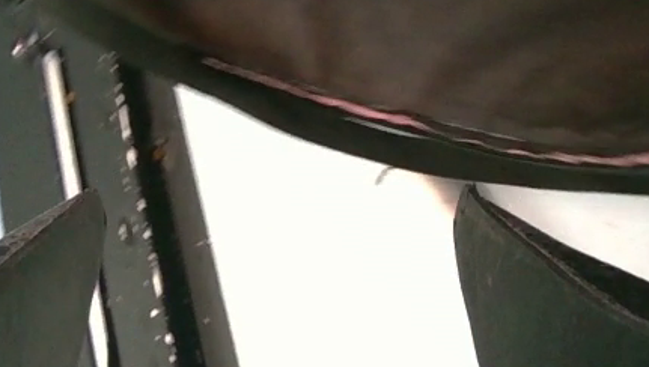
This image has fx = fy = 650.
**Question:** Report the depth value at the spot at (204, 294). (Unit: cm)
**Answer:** 37.4 cm.

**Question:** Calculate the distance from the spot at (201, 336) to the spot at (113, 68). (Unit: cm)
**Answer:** 17.6 cm.

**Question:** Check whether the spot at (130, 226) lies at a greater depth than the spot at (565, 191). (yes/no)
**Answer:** Yes.

